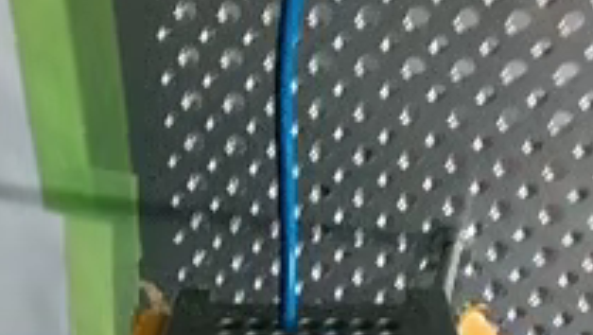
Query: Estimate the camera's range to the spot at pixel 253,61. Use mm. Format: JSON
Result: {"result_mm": 376}
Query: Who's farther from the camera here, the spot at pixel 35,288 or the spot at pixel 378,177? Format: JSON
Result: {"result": "spot at pixel 35,288"}
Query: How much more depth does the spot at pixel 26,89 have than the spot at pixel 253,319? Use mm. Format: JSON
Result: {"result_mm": 290}
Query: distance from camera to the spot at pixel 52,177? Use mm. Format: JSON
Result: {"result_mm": 424}
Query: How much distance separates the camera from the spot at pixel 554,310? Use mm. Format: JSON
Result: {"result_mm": 376}
